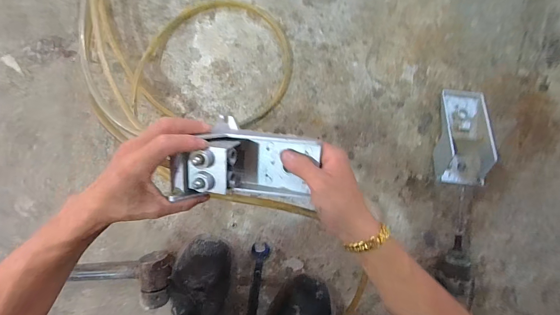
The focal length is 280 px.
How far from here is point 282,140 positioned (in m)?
0.312

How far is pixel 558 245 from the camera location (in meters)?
0.506

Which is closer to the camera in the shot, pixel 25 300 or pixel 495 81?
pixel 25 300

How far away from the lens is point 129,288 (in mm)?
501

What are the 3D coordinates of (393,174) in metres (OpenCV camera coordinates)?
(0.204, 0.030, 0.503)

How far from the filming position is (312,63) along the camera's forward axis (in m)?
0.489

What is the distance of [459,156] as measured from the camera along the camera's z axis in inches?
19.61

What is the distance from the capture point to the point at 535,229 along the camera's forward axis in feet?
1.666

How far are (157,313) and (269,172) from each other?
373mm

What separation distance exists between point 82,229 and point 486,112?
0.600 meters

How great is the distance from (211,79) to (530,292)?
0.697 metres

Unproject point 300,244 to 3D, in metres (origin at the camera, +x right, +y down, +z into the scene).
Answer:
(0.038, 0.157, 0.505)

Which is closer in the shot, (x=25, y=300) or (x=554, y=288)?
(x=25, y=300)

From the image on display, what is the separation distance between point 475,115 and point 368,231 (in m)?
0.361

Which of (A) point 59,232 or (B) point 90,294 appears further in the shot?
(B) point 90,294

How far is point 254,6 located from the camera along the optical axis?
1.582ft

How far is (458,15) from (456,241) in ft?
1.291

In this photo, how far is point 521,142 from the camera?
50.6cm

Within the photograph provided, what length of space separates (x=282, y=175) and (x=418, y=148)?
1.013 ft

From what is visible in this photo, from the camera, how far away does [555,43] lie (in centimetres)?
50.1

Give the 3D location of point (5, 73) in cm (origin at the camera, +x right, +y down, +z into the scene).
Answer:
(-46.7, -14.3, 47.6)
